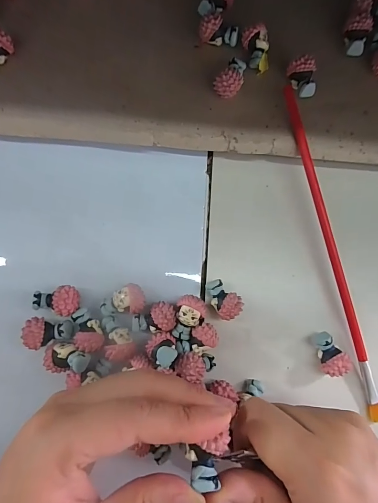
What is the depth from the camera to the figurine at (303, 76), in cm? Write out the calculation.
Edge pixels: (304, 55), (304, 98)
Actual size across the line of sight ≈ 3.2 cm
Apparent size = 98 − 55 = 43 px
Focal length ≈ 310 px
Depth = focal length × actual size ÷ apparent size = 310 × 3.2 ÷ 43 = 23.1 cm
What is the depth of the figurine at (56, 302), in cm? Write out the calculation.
Edge pixels: (32, 300), (80, 300)
Actual size across the line of sight ≈ 3.1 cm
Apparent size = 80 − 32 = 48 px
Depth = focal length × actual size ÷ apparent size = 310 × 3.1 ÷ 48 = 20.0 cm
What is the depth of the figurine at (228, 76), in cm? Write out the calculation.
Edge pixels: (245, 62), (217, 95)
Actual size across the line of sight ≈ 3.1 cm
Apparent size = √((245 − 217)² + (95 − 62)²) = 43 px
Depth = focal length × actual size ÷ apparent size = 310 × 3.1 ÷ 43 = 22.3 cm
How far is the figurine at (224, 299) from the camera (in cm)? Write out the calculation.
Edge pixels: (209, 281), (236, 316)
Actual size across the line of sight ≈ 3.1 cm
Apparent size = √((236 − 209)² + (316 − 281)²) = 44 px
Depth = focal length × actual size ÷ apparent size = 310 × 3.1 ÷ 44 = 21.8 cm
